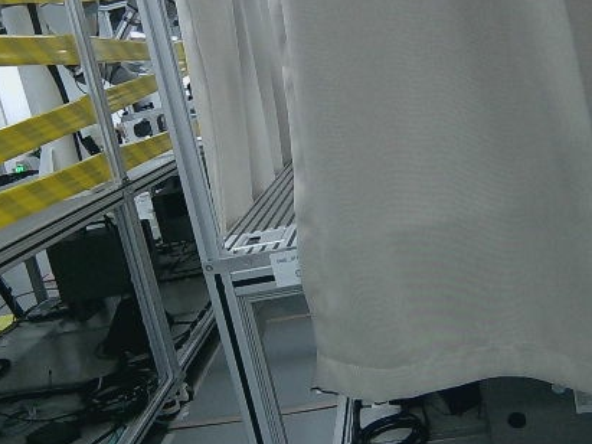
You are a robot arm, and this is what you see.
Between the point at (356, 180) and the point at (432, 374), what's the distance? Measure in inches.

11.5 in.

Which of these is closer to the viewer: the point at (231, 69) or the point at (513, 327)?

The point at (513, 327).

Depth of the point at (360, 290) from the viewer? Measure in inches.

35.7 in.

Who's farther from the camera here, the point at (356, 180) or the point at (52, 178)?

The point at (52, 178).

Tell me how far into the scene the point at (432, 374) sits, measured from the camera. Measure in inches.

36.7 in.

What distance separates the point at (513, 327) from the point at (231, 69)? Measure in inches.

26.0 in.

